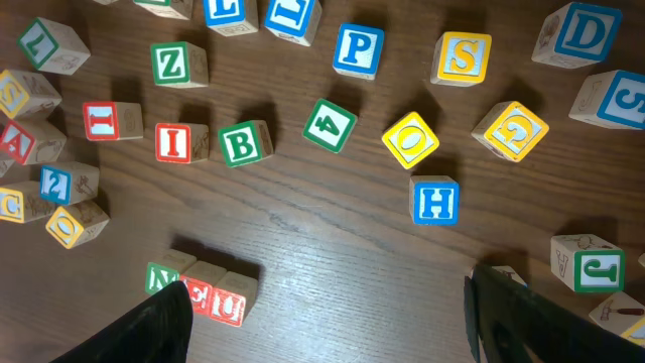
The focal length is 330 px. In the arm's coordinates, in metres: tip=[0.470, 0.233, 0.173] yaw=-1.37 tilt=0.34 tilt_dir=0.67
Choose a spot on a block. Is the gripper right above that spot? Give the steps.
Block: at (578, 31)
Going straight down, the gripper lands at: (354, 196)
Gap right in the image ~ 0.136 m
Gap up in the image ~ 0.112 m
Image right, in the arm's axes = (cos(yaw), sin(yaw)) = (cos(-1.37), sin(-1.37)) = (0.199, -0.980)
Image up, in the arm's axes = (-sin(yaw), cos(yaw)) = (0.980, 0.199)
Move = gap right * image right + gap up * image up = 0.136 * (0.199, -0.980) + 0.112 * (0.980, 0.199) = (0.137, -0.111) m
Goal = tip + move = (0.470, 0.233) + (0.137, -0.111) = (0.607, 0.122) m
Distance to move = sqrt(0.137**2 + (-0.111)**2) = 0.176 m
Lined up (within 0.02 m)? 0.176 >= 0.02, so no
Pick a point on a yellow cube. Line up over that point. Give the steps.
Yellow cube: at (511, 130)
Going straight down, the gripper lands at: (354, 196)
Gap right in the image ~ 0.104 m
Gap up in the image ~ 0.052 m
Image right, in the arm's axes = (cos(yaw), sin(yaw)) = (cos(-1.37), sin(-1.37)) = (0.199, -0.980)
Image up, in the arm's axes = (-sin(yaw), cos(yaw)) = (0.980, 0.199)
Move = gap right * image right + gap up * image up = 0.104 * (0.199, -0.980) + 0.052 * (0.980, 0.199) = (0.072, -0.092) m
Goal = tip + move = (0.470, 0.233) + (0.072, -0.092) = (0.542, 0.141) m
Distance to move = sqrt(0.072**2 + (-0.092)**2) = 0.117 m
Lined up to begin with (within 0.02 m)? 0.117 >= 0.02, so no
